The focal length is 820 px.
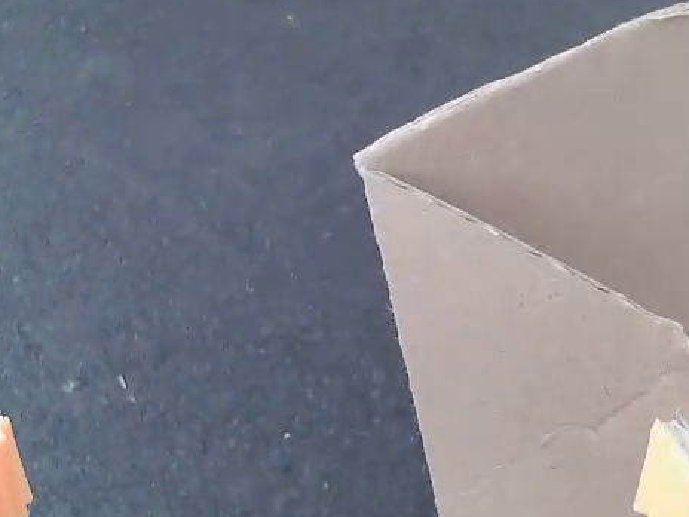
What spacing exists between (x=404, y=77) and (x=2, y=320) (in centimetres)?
19.3

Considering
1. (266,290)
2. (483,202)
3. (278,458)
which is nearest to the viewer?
(483,202)

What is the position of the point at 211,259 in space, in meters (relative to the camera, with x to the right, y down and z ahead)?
(-0.049, 0.000, 0.302)

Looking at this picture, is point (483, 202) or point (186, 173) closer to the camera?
point (483, 202)

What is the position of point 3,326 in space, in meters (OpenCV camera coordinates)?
(-0.127, 0.024, 0.282)

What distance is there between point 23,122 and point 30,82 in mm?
21

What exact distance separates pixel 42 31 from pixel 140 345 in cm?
15.5

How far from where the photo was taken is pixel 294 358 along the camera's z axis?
0.959 feet

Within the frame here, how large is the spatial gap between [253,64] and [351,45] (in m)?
0.044

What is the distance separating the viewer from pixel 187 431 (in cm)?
27.7

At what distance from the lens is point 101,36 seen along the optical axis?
33.5 centimetres

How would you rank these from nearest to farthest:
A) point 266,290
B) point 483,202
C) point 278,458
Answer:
point 483,202, point 278,458, point 266,290

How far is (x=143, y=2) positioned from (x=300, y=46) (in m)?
0.076

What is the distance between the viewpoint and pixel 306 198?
0.317 metres

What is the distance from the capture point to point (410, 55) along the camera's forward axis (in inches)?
13.76

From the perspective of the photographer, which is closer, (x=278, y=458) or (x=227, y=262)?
(x=278, y=458)

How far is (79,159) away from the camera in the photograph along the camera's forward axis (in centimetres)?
31.1

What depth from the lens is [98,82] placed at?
32.5 cm

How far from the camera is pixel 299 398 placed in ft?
0.941

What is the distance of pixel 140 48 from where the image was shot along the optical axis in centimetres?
33.4

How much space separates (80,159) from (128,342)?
0.260ft

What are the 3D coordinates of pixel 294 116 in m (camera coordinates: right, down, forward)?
(-0.020, -0.058, 0.330)

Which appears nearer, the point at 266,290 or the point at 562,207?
the point at 562,207
